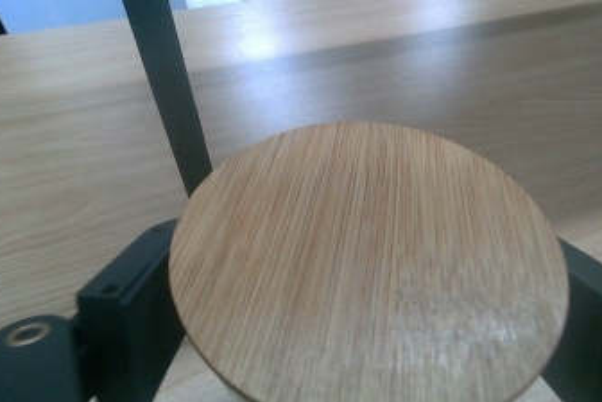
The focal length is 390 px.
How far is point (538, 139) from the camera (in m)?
0.226
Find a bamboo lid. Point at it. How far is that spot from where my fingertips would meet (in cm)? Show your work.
Where the fingertips would meet: pixel (345, 237), depth ≈ 11.2 cm
Bamboo lid: pixel (369, 282), depth ≈ 5.7 cm
Forward = object depth - fingertip depth = 5.7 - 11.2 = -5.5 cm
Right of the fingertips ≈ -0.2 cm
Down from the fingertips ≈ 0.3 cm
Total distance = √(forward² + right² + down²) = √((-5.5)² + (-0.2)² + 0.3²) = 5.5 cm
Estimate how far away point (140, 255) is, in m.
0.079
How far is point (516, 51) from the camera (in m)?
0.307
